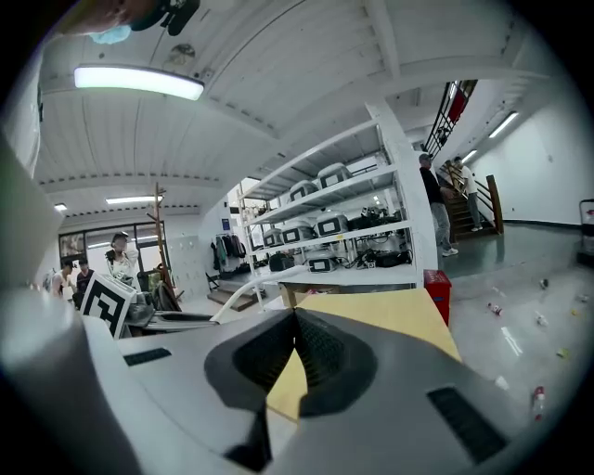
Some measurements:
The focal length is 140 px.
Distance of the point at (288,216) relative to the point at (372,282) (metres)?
about 1.370 m
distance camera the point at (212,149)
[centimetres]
about 192.0 cm
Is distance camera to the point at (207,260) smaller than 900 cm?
yes
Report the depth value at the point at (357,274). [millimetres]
about 1238 mm
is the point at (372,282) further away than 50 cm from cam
yes
